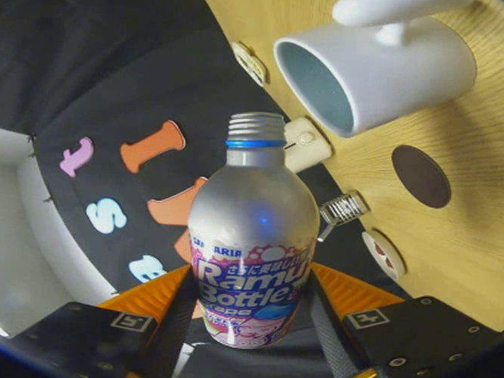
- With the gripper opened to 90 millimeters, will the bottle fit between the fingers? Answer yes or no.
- yes
